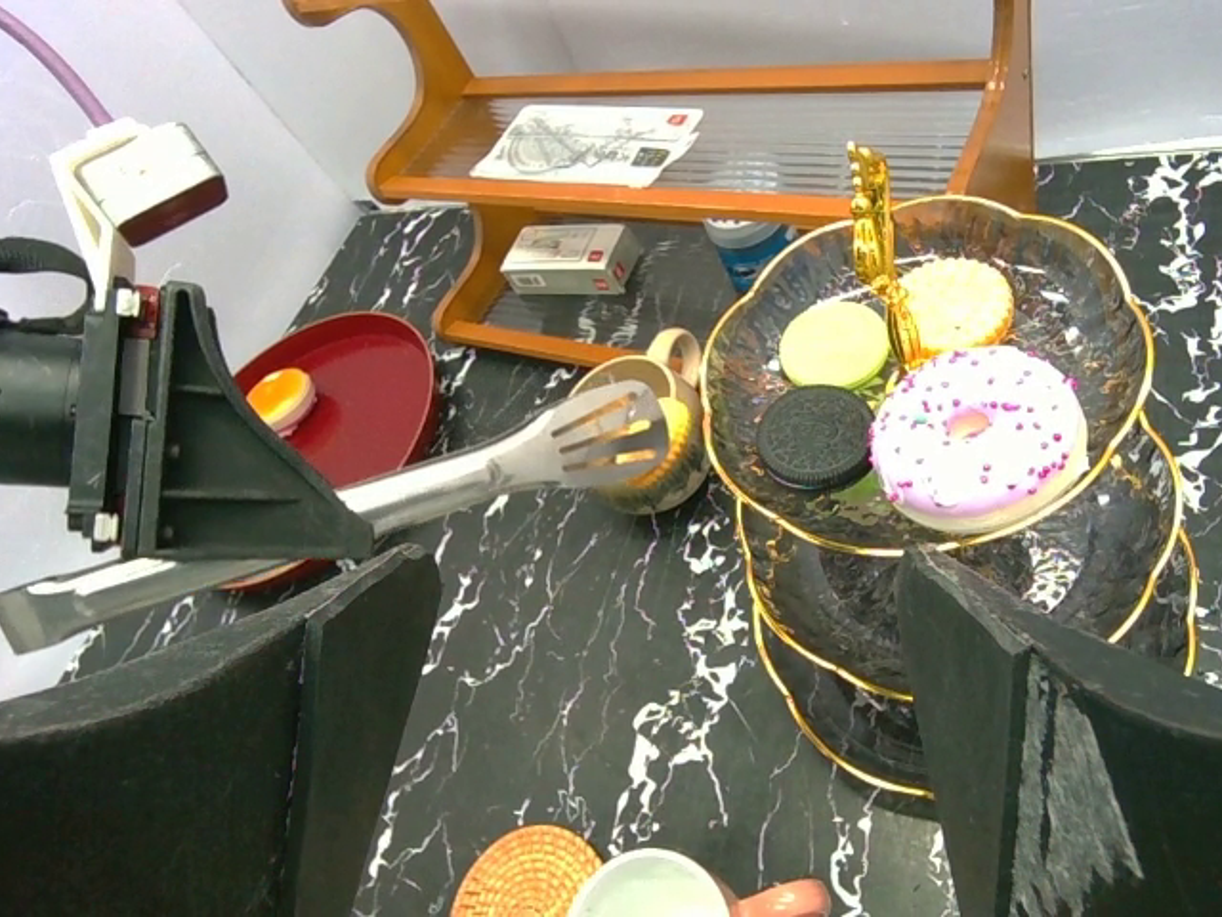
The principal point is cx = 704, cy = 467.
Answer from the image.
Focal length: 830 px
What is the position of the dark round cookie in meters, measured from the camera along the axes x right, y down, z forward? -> (0.040, -0.008, 0.303)
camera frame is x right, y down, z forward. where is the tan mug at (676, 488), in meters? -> (-0.018, 0.014, 0.562)
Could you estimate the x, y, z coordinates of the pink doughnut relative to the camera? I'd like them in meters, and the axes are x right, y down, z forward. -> (0.088, -0.015, 0.264)
